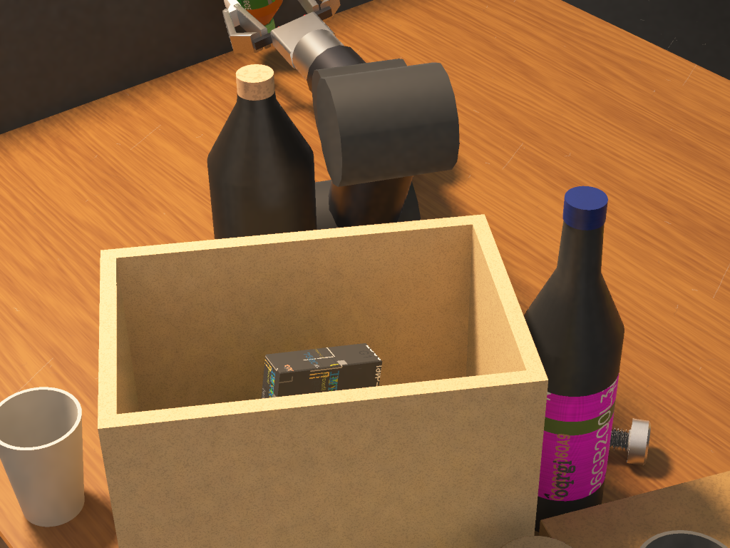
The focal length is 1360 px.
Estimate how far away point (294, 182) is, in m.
1.095
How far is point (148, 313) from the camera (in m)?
1.068
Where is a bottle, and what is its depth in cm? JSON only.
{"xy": [577, 361], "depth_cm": 98.4}
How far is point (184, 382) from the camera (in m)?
1.115
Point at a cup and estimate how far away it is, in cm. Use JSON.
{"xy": [48, 466], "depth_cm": 106.0}
